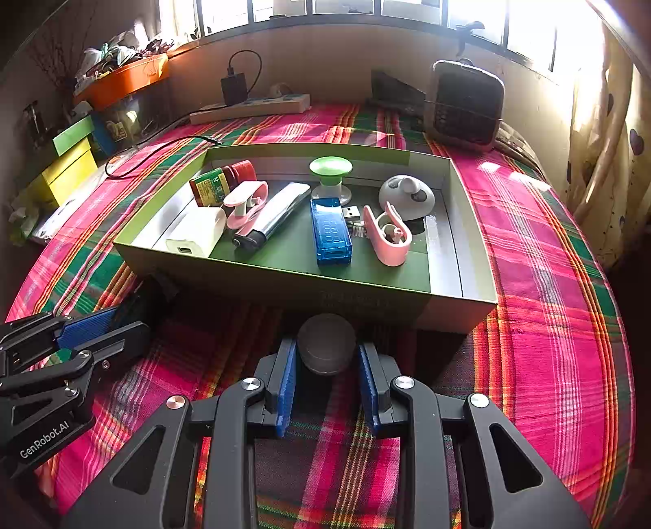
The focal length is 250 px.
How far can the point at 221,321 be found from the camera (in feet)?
0.45

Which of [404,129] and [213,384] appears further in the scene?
[404,129]

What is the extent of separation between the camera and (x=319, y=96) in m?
0.45

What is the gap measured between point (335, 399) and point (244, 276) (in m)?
0.07

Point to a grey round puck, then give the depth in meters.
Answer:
(327,343), 0.108 meters

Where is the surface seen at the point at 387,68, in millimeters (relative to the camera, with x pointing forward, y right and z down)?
(372, 129, -417)

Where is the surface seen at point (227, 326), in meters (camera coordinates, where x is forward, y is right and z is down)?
(0.135, -0.056, 0.031)

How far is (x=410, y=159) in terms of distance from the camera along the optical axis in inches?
7.63

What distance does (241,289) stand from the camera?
13.3cm

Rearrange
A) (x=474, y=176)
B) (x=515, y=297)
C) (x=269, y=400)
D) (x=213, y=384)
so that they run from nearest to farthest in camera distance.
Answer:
(x=269, y=400)
(x=213, y=384)
(x=515, y=297)
(x=474, y=176)

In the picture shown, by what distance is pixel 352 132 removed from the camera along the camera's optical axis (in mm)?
301

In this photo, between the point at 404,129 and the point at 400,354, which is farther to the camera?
the point at 404,129

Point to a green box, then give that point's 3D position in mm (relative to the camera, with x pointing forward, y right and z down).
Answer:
[285,272], at (112, -18, 0)

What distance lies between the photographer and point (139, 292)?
127 millimetres

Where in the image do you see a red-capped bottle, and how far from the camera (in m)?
(221, 181), 0.184 m

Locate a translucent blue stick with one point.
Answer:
[330,232]

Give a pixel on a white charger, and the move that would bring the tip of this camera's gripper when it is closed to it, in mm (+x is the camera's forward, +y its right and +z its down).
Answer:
[197, 234], offset (23, -86, -63)

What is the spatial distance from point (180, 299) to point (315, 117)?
0.37m

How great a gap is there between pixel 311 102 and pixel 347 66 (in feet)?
0.38

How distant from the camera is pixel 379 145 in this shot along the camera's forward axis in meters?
0.29

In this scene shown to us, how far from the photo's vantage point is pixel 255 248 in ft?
0.53

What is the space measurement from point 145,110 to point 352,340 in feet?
2.29
